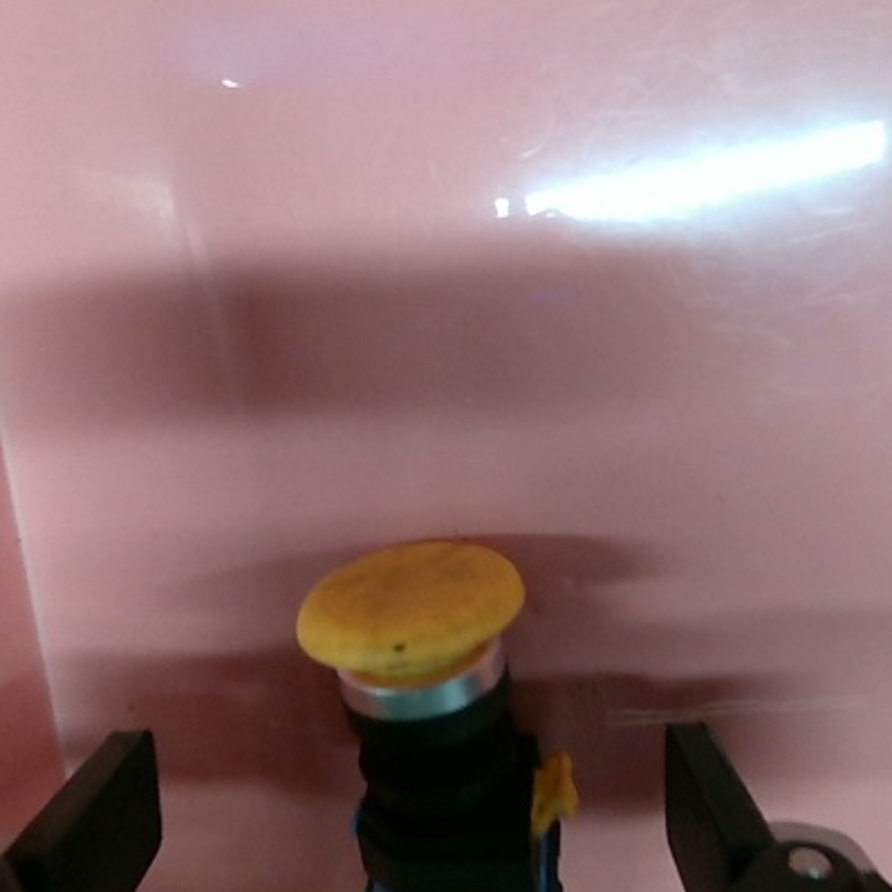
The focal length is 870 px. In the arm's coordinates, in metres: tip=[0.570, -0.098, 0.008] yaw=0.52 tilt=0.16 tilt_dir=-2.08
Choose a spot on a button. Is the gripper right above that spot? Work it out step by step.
Button: at (433, 760)
Going straight down, the gripper lands at: (414, 756)
Offset right in the picture ~ 0.006 m
Offset up in the picture ~ 0.008 m
Picture right, in the arm's axes = (cos(yaw), sin(yaw)) = (cos(0.52), sin(0.52)) = (0.868, 0.497)
Picture up, in the arm's axes = (-sin(yaw), cos(yaw)) = (-0.497, 0.868)
Move = offset right * picture right + offset up * picture up = 0.006 * (0.868, 0.497) + 0.008 * (-0.497, 0.868) = (0.001, 0.010) m
Goal = tip + move = (0.570, -0.098) + (0.001, 0.010) = (0.571, -0.088) m
Length of the move = sqrt(0.001**2 + 0.010**2) = 0.010 m
Lined up (within 0.02 m)? 0.010 < 0.02, so yes
